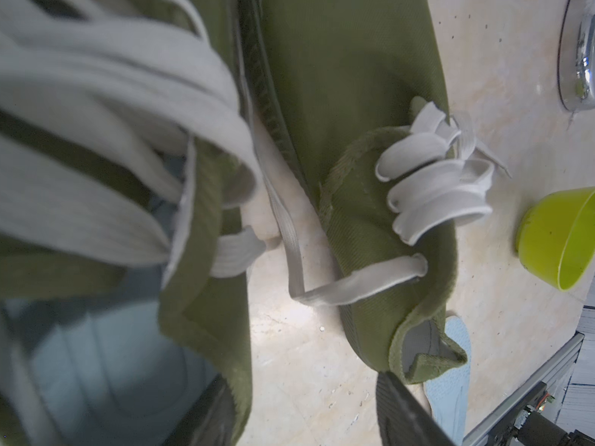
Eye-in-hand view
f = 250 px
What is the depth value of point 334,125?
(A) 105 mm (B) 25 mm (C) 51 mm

(A) 105 mm

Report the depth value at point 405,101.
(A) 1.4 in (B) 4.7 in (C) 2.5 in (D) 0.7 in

(B) 4.7 in

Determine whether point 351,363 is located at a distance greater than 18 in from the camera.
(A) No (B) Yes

(A) No

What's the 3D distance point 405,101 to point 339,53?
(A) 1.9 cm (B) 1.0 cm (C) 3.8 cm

(C) 3.8 cm

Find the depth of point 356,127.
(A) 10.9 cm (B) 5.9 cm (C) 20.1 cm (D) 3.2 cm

(A) 10.9 cm

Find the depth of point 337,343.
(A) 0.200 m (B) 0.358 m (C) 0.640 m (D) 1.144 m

(A) 0.200 m

